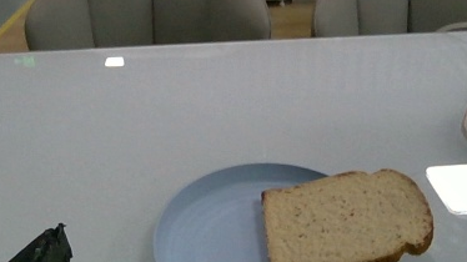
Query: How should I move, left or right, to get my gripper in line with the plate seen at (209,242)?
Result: Left.
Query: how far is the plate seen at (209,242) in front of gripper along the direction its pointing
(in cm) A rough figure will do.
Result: 25 cm in the pointing direction.
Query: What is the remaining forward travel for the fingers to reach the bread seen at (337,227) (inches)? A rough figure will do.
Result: Around 9 in forward.
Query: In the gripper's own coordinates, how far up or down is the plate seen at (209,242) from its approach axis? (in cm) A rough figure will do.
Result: The up/down offset of the plate seen at (209,242) from the tool axis, in the tool frame, is 25 cm down.
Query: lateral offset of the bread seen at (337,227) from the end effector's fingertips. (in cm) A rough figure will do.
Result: Roughly 9 cm to the right for the bread seen at (337,227).
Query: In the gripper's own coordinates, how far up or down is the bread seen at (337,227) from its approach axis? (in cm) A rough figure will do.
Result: For the arm to point straight at the bread seen at (337,227), its up/down shift in the gripper's frame is 21 cm down.
